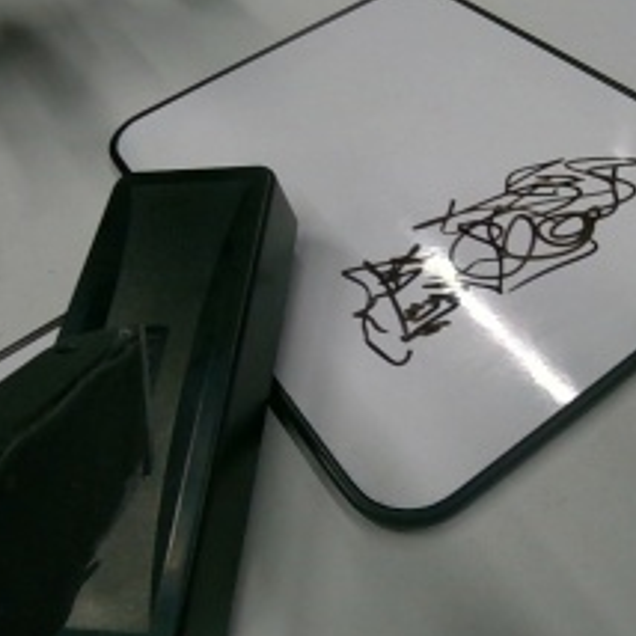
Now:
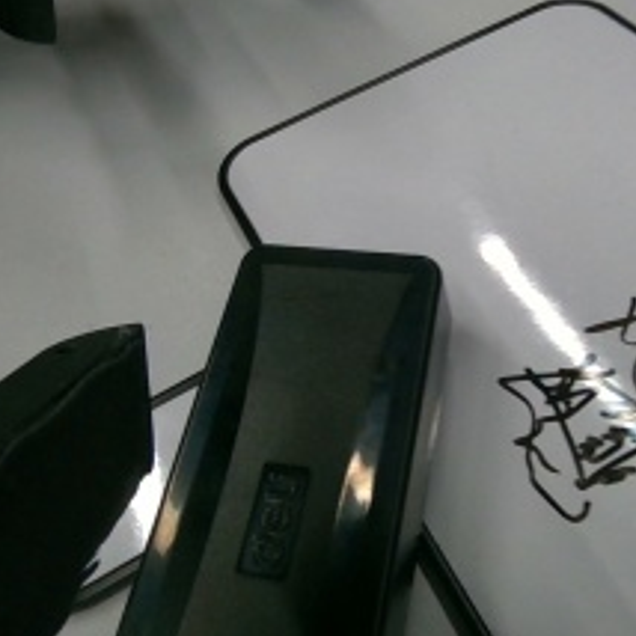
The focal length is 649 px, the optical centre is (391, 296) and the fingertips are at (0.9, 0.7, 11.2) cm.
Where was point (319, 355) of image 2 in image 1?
[176, 245]
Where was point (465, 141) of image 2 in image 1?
[321, 98]
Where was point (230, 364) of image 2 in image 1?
[104, 261]
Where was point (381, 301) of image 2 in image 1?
[226, 201]
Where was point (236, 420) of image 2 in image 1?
[109, 300]
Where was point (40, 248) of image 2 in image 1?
out of view
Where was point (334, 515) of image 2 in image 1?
[185, 356]
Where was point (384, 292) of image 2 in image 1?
[229, 195]
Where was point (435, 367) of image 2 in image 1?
[273, 249]
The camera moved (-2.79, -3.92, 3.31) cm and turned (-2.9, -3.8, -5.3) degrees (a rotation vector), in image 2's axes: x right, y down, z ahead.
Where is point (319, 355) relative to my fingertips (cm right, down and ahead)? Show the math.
Same point in image 1: (176, 245)
Lens distortion: small
With the camera's turn undone = (176, 245) rotated by (2.9, 3.8, 5.3) degrees = (229, 196)
Disparity in y = 196 - 355 = -159 px
Pixels from centre = 196 - 296 = -100 px
Depth = (focal length × move down - pixels from centre × move ahead) / disparity = (649 × (-3.92) - (-100) × 3.31) / (-159) = (-2544.08 - (-331)) / (-159) = -2213.08 / (-159) = 13.9 cm
Right of the camera = (x - centre x) × depth / focal length = (319 - 391) × 13.9 / 649 = -1.5 cm
Down from the camera = (y - centre y) × depth / focal length = (355 - 296) × 13.9 / 649 = 1.3 cm
Offset = (right, down, depth) - fingertips = (-1.5, 1.3, 13.9) - (0.9, 0.7, 11.2) = (-2.4, 0.6, 2.7) cm
Between the fingers? no
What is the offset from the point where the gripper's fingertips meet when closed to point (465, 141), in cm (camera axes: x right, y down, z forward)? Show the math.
Same point in image 1: (321, 98)
Lens distortion: small
With the camera's turn undone = (321, 98) rotated by (2.9, 3.8, 5.3) degrees = (384, 59)
Disparity in y = 59 - 141 = -82 px
Pixels from centre = 59 - 296 = -237 px
Depth = (focal length × move down - pixels from centre × move ahead) / disparity = (649 × (-3.92) - (-237) × 3.31) / (-82) = (-2544.08 - (-784.47)) / (-82) = -1759.61 / (-82) = 21.5 cm
Right of the camera = (x - centre x) × depth / focal length = (465 - 391) × 21.5 / 649 = 2.5 cm
Down from the camera = (y - centre y) × depth / focal length = (141 - 296) × 21.5 / 649 = -5.1 cm
Offset = (right, down, depth) - fingertips = (2.5, -5.1, 21.5) - (0.9, 0.7, 11.2) = (1.6, -5.8, 10.3) cm
Between the fingers? no
